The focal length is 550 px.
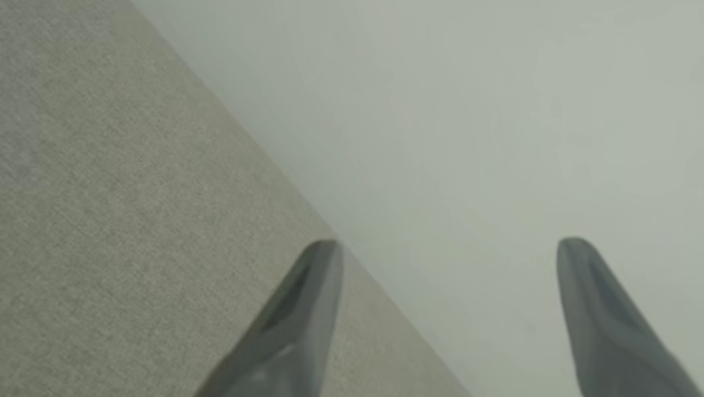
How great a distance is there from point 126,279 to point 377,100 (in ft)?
1.30

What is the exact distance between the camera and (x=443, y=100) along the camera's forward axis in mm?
610

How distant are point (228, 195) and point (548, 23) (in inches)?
15.08

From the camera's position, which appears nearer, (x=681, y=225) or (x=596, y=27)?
(x=596, y=27)

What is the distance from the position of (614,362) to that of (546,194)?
629 millimetres

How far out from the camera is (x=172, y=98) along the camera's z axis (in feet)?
1.27

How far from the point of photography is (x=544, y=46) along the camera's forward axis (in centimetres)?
57.0

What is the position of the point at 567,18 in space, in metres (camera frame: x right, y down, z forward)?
(0.226, -0.193, 0.553)

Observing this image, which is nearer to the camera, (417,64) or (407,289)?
(417,64)

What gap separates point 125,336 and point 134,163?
0.334 ft

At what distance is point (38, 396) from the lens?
0.690ft

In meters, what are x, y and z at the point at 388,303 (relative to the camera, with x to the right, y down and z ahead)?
(0.033, 0.098, 0.512)

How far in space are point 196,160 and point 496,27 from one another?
0.35 m

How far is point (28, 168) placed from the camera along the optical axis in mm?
258

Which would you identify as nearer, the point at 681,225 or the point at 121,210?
the point at 121,210

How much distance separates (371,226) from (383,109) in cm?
15.8

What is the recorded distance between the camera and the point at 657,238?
68.6 cm

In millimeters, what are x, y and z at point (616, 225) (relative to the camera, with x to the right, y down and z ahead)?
(350, 36, 678)

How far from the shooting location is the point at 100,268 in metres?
0.26

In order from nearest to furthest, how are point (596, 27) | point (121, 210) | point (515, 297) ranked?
point (121, 210) < point (596, 27) < point (515, 297)

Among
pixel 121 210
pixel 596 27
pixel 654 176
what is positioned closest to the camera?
pixel 121 210

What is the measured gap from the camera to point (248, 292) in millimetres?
338

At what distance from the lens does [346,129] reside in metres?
0.64
